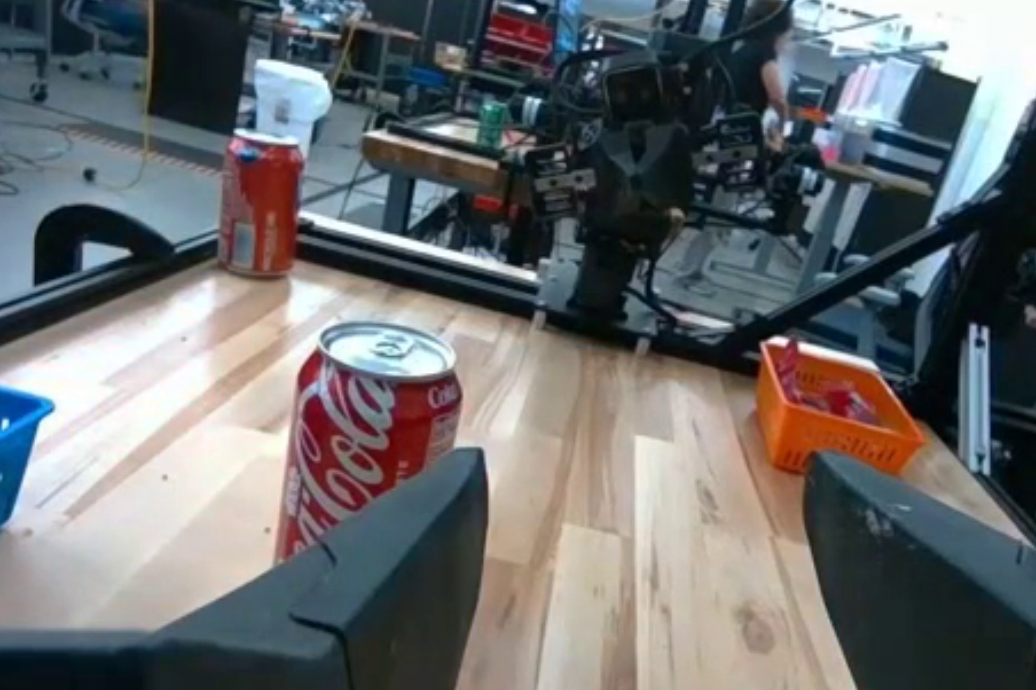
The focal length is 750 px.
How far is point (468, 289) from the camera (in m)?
0.762
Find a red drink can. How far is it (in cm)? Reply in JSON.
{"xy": [264, 157], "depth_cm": 63.0}
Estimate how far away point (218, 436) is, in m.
0.429
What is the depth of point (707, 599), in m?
0.403
